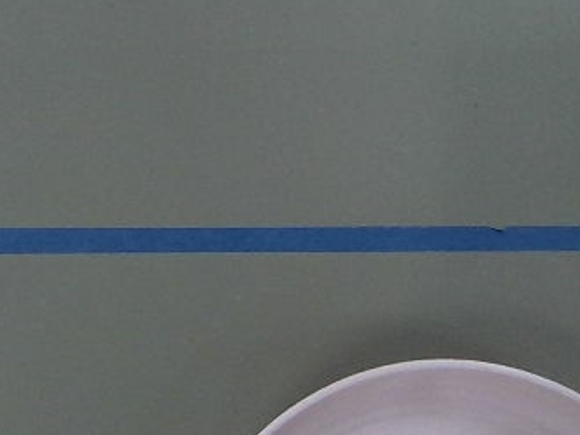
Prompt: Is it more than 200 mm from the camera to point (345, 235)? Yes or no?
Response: yes

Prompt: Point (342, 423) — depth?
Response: 305 mm

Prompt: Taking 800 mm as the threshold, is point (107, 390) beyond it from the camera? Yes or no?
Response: no

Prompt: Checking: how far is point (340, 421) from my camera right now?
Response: 304 mm

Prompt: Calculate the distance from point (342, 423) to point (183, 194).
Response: 107 mm

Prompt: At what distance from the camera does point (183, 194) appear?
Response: 323 mm

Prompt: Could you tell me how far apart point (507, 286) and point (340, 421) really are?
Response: 88 mm

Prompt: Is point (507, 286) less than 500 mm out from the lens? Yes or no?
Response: yes

